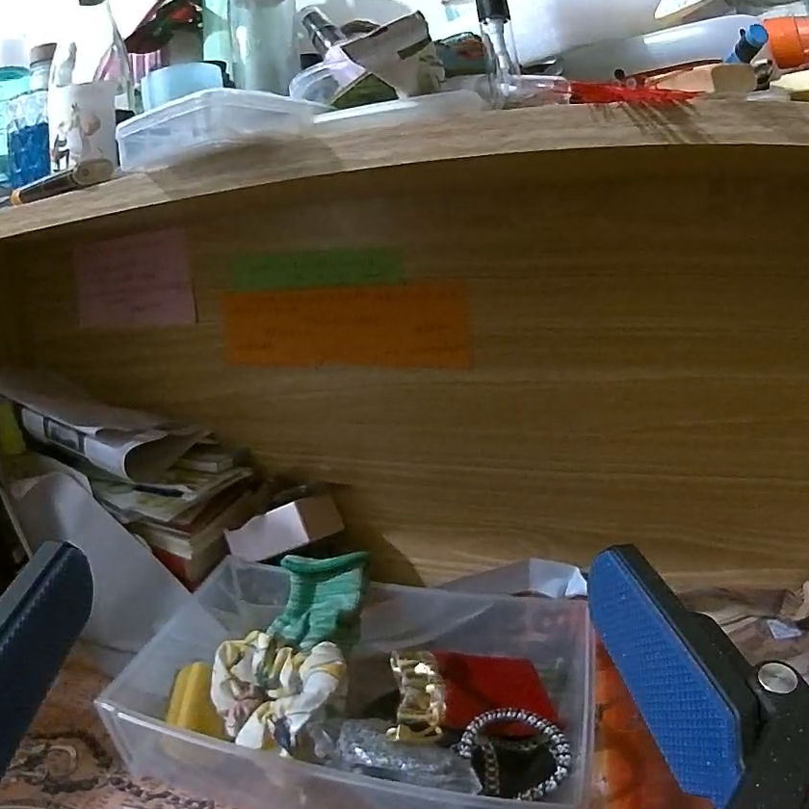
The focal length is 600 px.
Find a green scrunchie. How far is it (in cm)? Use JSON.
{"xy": [321, 601], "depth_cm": 36.1}
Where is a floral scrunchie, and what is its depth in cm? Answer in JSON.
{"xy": [277, 678], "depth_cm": 30.2}
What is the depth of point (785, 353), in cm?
32.7
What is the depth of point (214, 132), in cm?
19.7
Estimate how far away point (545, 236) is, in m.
0.38
